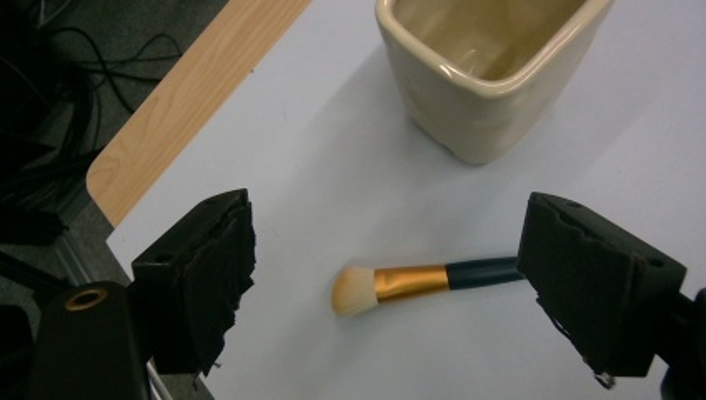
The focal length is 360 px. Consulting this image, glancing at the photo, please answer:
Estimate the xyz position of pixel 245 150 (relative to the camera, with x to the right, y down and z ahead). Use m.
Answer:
(-0.089, -0.041, 0.299)

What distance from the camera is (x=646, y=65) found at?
0.23 meters

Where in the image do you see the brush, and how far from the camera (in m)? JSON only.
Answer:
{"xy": [425, 280], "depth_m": 0.227}

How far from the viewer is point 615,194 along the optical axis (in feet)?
0.72

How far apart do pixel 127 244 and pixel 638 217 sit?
38.2 cm

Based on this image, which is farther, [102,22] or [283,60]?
[102,22]

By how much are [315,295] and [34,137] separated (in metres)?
1.56

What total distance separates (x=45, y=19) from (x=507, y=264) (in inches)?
75.96

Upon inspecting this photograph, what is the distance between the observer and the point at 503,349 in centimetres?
22.0

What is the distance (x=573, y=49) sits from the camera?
6.03 inches

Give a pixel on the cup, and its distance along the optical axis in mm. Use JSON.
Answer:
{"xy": [487, 67], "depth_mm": 255}

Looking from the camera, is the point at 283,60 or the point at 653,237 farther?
the point at 283,60

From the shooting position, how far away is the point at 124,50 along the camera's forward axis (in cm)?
130.4

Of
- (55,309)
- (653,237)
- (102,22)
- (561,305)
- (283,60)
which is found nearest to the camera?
(55,309)

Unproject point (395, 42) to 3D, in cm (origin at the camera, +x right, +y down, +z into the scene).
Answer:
(1.9, -7.2, 16.5)

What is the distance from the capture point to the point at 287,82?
30.0cm

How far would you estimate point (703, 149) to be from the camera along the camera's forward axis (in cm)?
21.1

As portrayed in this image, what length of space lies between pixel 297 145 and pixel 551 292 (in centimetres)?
23.0

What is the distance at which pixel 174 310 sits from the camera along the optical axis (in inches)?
2.59
